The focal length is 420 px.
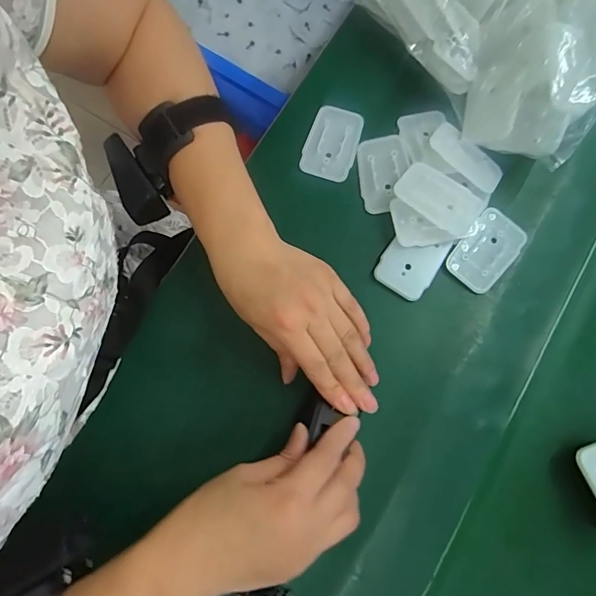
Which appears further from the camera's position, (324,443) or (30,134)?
(324,443)

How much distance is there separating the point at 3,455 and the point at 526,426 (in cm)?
35.0

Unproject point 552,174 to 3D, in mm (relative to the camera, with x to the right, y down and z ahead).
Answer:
(217, -105, 356)

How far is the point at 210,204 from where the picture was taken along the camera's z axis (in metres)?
0.303

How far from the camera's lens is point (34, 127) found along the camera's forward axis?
194 millimetres

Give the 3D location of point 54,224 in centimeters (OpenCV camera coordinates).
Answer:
(-11.6, -3.5, 20.1)

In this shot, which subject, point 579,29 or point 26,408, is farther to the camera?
point 579,29

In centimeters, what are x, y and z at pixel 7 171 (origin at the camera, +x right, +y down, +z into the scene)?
(-12.7, -5.5, 18.5)

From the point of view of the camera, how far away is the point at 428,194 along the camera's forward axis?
34.3 cm

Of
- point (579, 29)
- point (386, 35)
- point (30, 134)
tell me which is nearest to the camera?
point (30, 134)

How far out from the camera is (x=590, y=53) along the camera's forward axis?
0.306 metres

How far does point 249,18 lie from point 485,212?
0.492 metres

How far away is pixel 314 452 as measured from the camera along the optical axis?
0.264 metres

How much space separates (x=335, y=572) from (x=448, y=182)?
1.033 ft

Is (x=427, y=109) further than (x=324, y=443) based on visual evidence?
Yes

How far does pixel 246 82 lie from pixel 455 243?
32.7 centimetres

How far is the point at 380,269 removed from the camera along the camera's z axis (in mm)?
348

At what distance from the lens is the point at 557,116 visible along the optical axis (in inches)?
12.59

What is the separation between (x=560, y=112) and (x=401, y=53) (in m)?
0.140

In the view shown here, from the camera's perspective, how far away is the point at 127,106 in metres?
0.300

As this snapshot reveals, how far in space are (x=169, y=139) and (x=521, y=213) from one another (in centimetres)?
28.9

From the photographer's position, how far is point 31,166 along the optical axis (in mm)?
192

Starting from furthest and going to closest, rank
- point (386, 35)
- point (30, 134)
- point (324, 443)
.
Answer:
point (386, 35)
point (324, 443)
point (30, 134)
